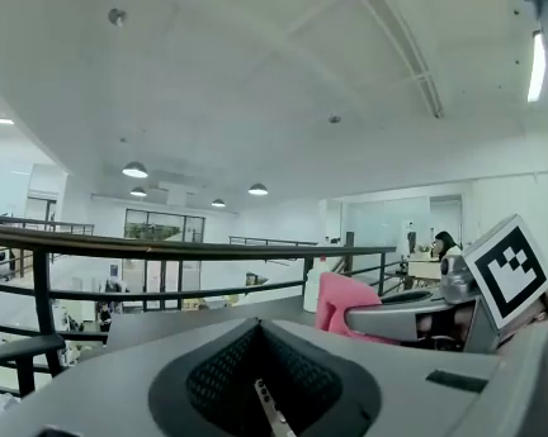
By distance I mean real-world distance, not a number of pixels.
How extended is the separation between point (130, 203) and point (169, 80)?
179.14 inches

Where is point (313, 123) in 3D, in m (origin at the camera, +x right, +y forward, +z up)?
(0.857, 3.787, 2.013)

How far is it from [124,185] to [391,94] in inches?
279.42

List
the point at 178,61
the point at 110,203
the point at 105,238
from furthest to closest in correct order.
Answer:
the point at 110,203 → the point at 178,61 → the point at 105,238

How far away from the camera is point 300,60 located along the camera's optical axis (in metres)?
2.263

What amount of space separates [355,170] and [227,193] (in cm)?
427.6

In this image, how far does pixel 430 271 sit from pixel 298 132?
3684mm

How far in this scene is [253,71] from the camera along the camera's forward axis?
2.491m

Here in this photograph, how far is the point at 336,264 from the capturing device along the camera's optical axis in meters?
4.043

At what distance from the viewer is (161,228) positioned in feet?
19.013

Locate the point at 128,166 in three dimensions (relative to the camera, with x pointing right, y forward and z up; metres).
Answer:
(-2.686, 2.952, 0.983)

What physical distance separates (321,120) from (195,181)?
4.375 metres

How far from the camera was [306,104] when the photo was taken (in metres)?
3.234

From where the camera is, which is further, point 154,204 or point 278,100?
point 154,204

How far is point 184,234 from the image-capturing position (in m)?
6.188

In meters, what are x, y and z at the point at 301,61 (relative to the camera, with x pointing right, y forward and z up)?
(0.415, 2.288, 2.251)

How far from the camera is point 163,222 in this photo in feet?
19.112

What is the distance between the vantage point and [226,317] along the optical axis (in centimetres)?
67.2

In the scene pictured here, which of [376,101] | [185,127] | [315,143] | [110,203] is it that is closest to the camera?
[376,101]

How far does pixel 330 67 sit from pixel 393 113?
5.620 ft

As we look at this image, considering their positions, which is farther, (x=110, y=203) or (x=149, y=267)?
(x=149, y=267)

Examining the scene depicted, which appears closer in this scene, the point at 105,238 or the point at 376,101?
the point at 105,238

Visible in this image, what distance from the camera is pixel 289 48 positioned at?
2079mm
